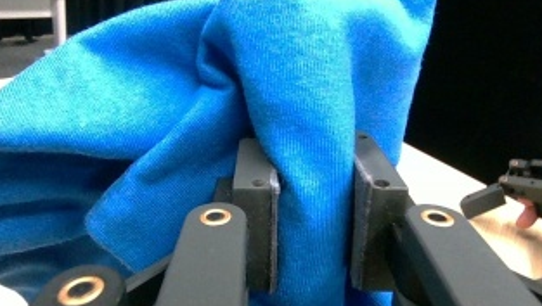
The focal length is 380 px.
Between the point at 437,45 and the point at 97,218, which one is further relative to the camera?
the point at 437,45

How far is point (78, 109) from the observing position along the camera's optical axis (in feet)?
0.294

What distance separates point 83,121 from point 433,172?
0.410 meters

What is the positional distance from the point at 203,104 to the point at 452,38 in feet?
3.955

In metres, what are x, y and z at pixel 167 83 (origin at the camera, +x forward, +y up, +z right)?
(0.095, 0.018, -0.027)

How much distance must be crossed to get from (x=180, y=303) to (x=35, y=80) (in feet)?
0.231

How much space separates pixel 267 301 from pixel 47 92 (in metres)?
0.072

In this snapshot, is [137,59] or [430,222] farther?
[137,59]

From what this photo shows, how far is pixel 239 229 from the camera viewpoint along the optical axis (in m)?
0.066

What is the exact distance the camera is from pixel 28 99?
0.288 ft

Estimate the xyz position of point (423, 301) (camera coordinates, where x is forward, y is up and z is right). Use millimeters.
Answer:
(66, -26, 26)

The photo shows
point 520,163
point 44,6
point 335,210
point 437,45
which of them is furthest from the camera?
point 44,6

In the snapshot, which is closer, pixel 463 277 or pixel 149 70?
pixel 463 277

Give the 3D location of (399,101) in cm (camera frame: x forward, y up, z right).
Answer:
(9.6, 1.3, 3.3)

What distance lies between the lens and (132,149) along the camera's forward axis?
0.093 metres

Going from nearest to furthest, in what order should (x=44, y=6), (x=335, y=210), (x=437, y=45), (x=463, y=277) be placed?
(x=463, y=277), (x=335, y=210), (x=437, y=45), (x=44, y=6)

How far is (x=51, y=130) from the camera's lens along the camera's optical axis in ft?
0.284

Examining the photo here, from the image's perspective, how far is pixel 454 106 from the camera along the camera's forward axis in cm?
116.6

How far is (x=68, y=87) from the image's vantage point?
0.091 m

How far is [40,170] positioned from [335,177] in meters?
0.074

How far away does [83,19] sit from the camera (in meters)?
2.193

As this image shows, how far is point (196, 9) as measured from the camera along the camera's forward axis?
0.296 feet
